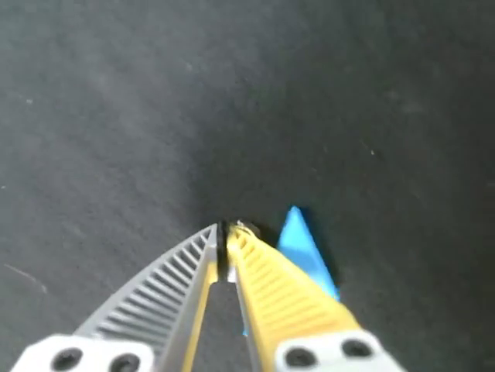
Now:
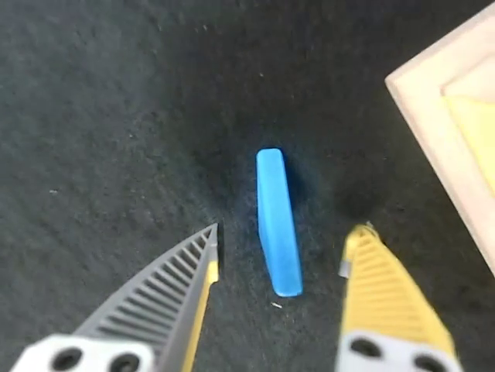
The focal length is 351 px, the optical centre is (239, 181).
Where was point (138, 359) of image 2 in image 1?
on the gripper
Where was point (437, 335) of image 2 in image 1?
on the gripper
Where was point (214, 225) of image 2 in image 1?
on the gripper
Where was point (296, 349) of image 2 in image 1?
out of view
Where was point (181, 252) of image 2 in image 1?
on the gripper
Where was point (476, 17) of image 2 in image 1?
out of view
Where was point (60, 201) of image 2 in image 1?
hidden
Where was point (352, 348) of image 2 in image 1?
on the gripper
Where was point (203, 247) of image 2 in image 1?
on the gripper
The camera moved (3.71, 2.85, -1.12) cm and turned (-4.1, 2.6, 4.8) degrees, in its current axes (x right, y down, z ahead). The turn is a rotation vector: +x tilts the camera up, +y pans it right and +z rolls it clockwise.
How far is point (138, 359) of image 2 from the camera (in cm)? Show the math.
Match in image 1: it moves with the camera, so can't triangulate
Depth ≈ 7.0 cm
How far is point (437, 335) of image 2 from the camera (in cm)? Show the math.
Match in image 1: it moves with the camera, so can't triangulate
Depth ≈ 7.8 cm
